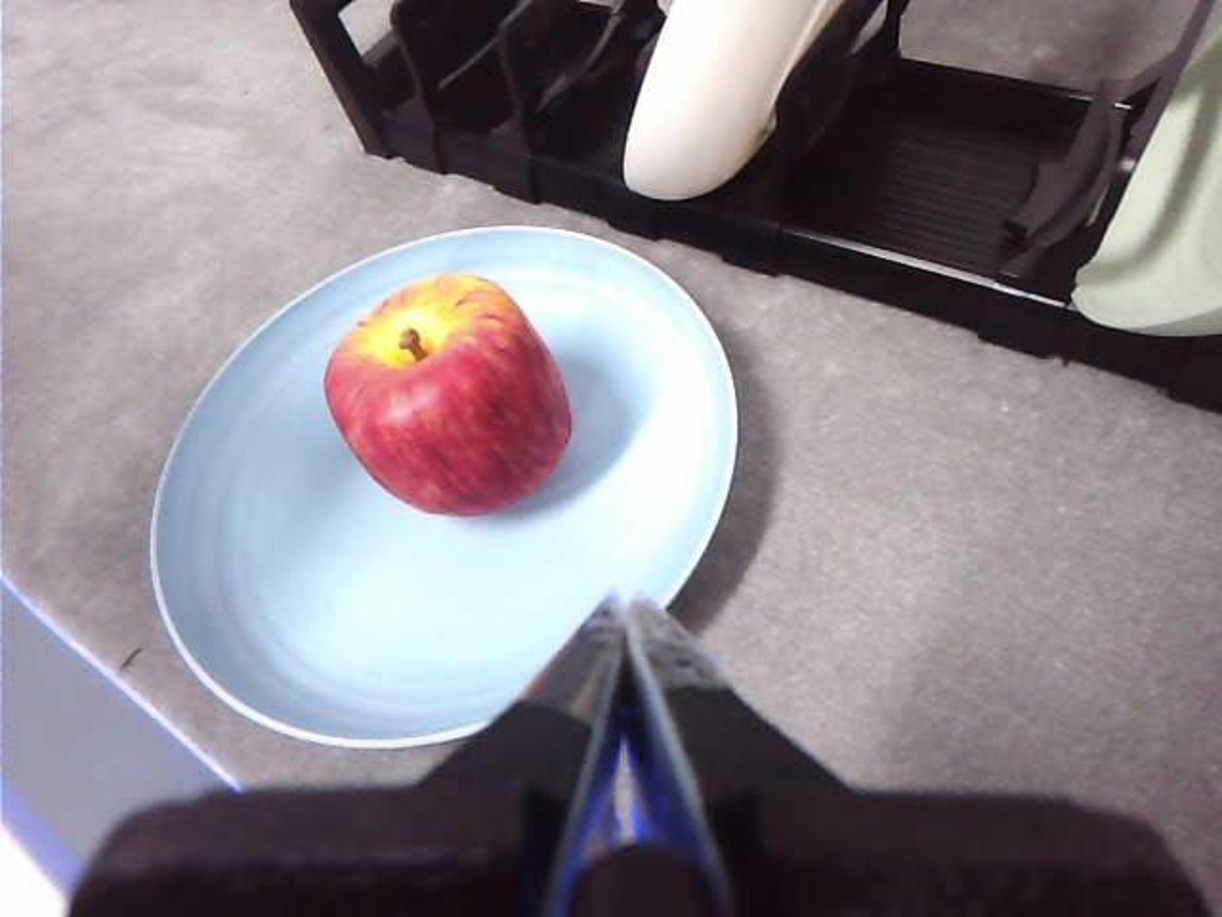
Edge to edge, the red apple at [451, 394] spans 0.064 m.
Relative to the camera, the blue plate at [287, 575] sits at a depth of 0.289 m.
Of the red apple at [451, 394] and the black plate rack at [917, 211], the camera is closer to the red apple.
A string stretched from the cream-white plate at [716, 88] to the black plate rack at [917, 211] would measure 0.130 m.
